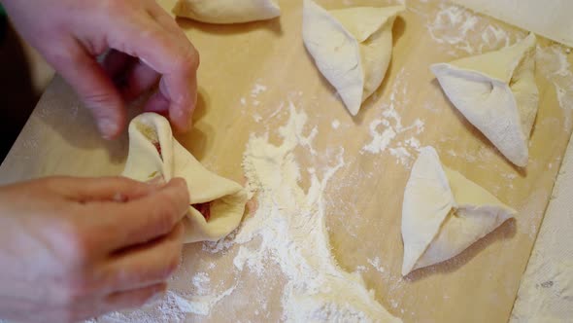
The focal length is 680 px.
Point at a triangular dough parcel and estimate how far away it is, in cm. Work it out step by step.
Position in the image: (496, 95)
Edge pixels: (477, 55), (526, 164)
Apparent span = √((526 − 477)² + (164 − 55)²) = 120 px
Physical span ≈ 9.0 cm
Depth = focal length × physical span ÷ apparent span = 680 × 9.0 ÷ 120 = 51.0 cm
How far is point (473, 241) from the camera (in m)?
0.48
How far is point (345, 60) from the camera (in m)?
0.52
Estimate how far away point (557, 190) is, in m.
0.52
